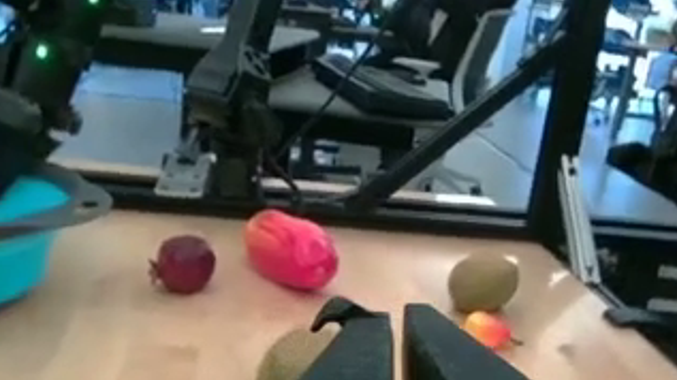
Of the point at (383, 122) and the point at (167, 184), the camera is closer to the point at (167, 184).
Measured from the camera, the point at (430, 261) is 70.5 centimeters away.
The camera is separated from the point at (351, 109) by 113.7 centimeters.
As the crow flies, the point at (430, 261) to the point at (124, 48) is 71.4 centimeters.
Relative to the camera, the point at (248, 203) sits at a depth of 75.9 centimeters.
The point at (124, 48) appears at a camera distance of 116.2 centimeters.
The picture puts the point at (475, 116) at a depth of 76.1 centimeters.
